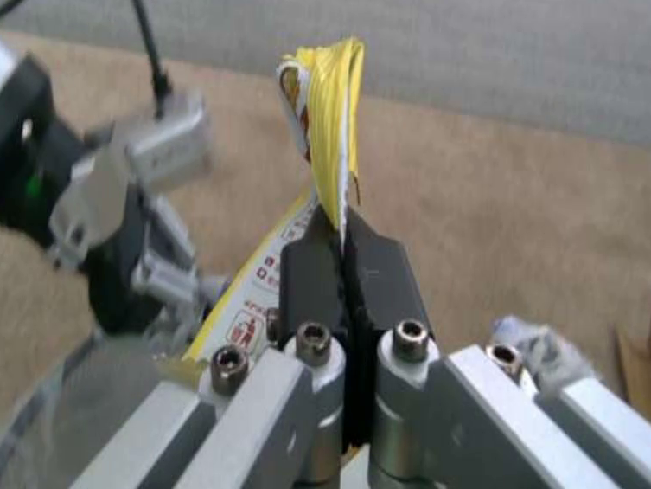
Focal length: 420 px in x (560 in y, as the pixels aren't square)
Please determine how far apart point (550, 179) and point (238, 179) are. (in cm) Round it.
66 cm

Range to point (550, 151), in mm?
971 mm

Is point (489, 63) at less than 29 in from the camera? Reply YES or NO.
NO

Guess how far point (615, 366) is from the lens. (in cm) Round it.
67 cm

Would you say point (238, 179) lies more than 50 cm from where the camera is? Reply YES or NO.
YES

